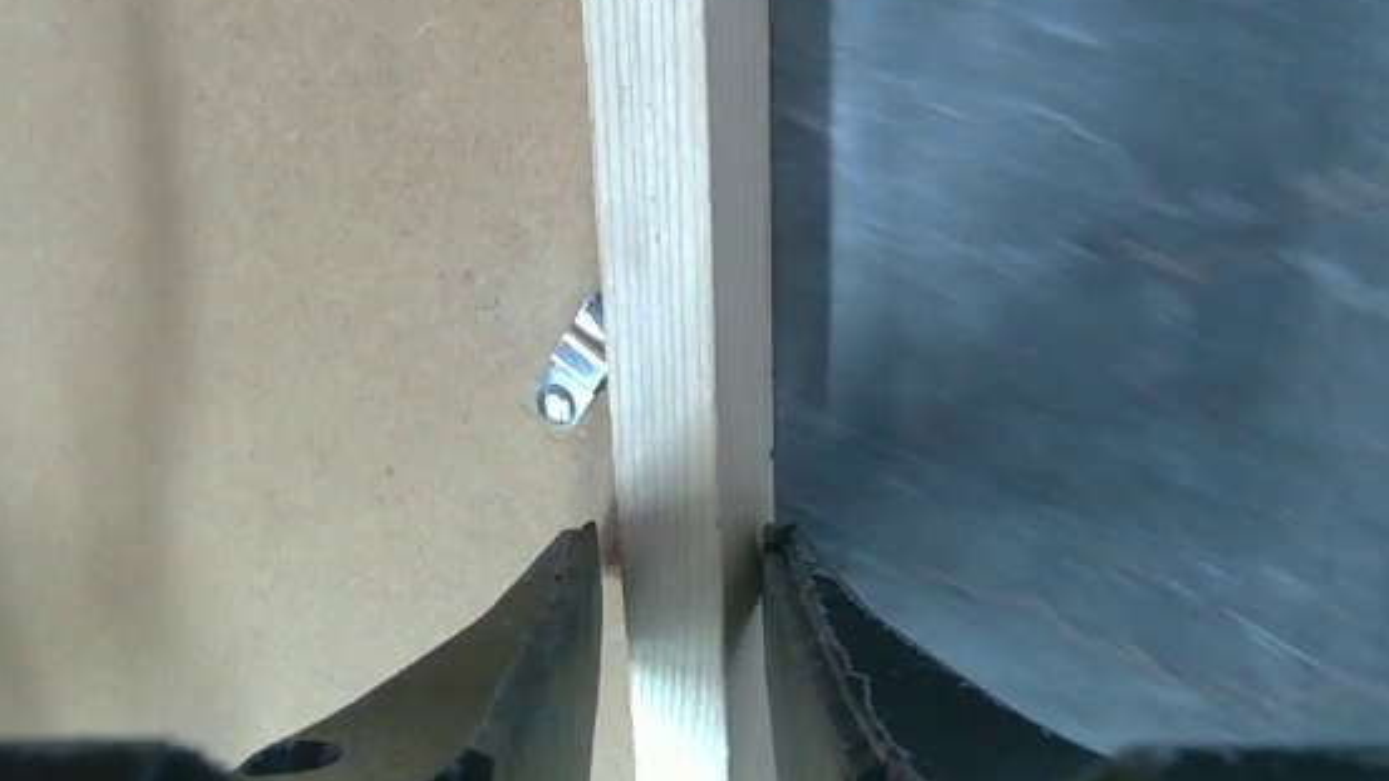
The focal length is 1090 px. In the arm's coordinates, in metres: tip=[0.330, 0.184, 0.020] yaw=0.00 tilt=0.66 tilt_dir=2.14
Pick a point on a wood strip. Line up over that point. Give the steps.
Wood strip: pixel (691, 149)
Where the gripper would land: (678, 550)
Error right in the picture ≈ 0.007 m
Error up in the picture ≈ 0.055 m
Picture right, in the arm's axes = (cos(yaw), sin(yaw)) = (cos(0.00), sin(0.00)) = (1.000, 0.000)
Picture up, in the arm's axes = (-sin(yaw), cos(yaw)) = (0.000, 1.000)
Move = error right × picture right + error up × picture up = 0.007 × (1.000, 0.000) + 0.055 × (0.000, 1.000) = (0.007, 0.055) m
Goal = tip + move = (0.330, 0.184) + (0.007, 0.055) = (0.337, 0.239) m
Distance to move = √(0.007² + 0.055²) = 0.055 m
Lined up before the move (within 0.02 m)? 0.055 ≥ 0.02, so no
